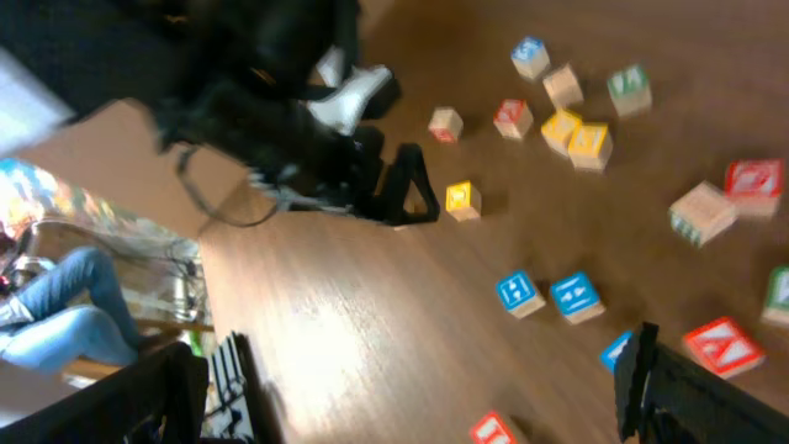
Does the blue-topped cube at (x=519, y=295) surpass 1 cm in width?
Yes.
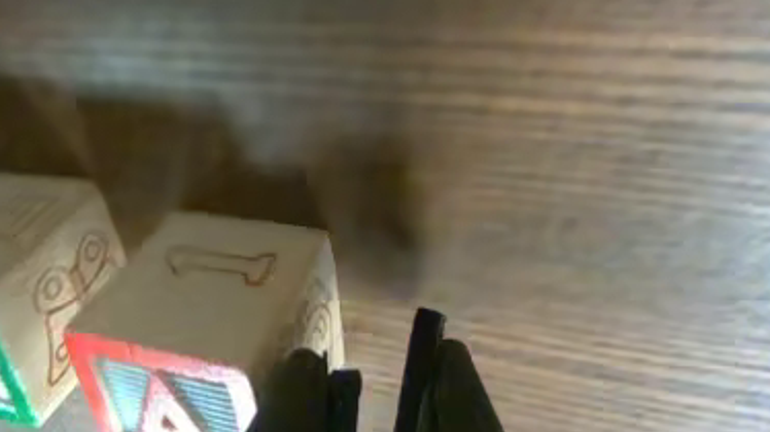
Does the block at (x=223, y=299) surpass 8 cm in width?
No.
